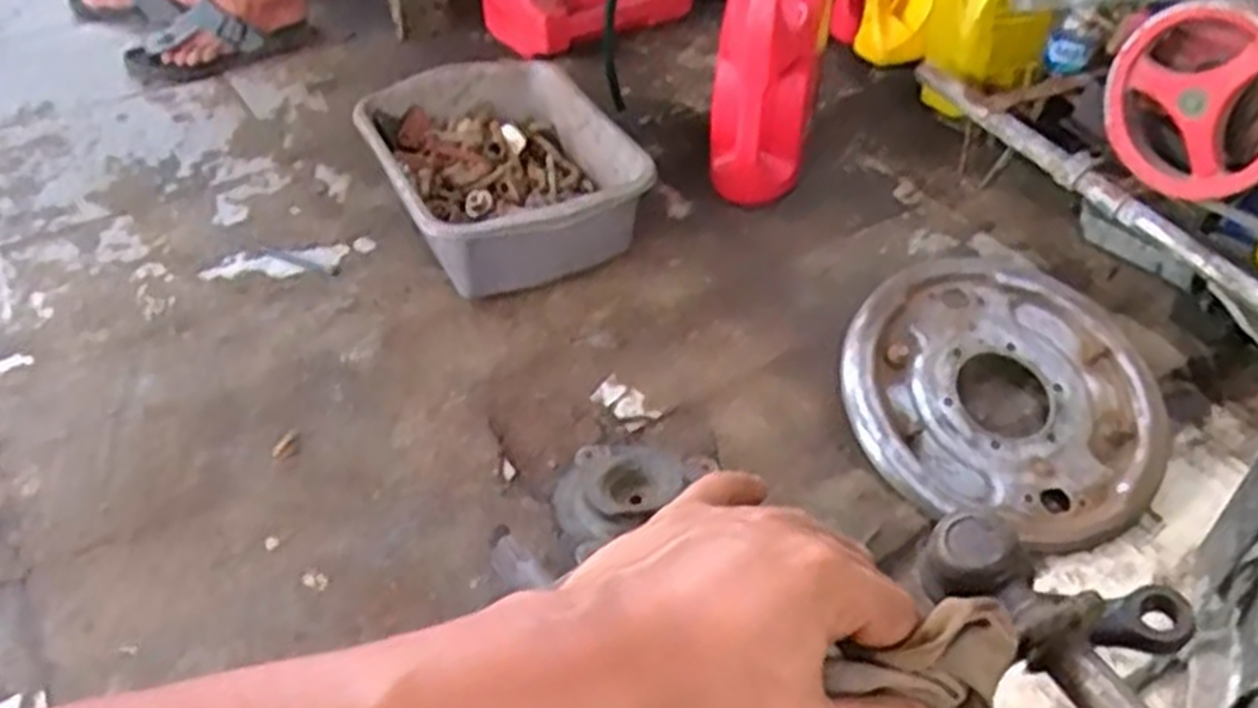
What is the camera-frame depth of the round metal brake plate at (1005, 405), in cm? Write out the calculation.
Opposite edges: (842, 405), (1165, 405)
Real size across the line of sight ~ 30.7 cm
Size in pixels = 1165 - 842 = 323 px
Focal length ~ 1020 px
Depth = focal length * real size / size in pixels = 1020 * 30.7 / 323 = 96.9 cm
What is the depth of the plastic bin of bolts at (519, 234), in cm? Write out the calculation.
Opposite edges: (454, 63), (579, 272)
Real size across the line of sight ~ 28.2 cm
Size in pixels = sqrt((579 - 454)**2 + (272 - 63)**2) = 244 px
Depth = focal length * real size / size in pixels = 1020 * 28.2 / 244 = 117.9 cm
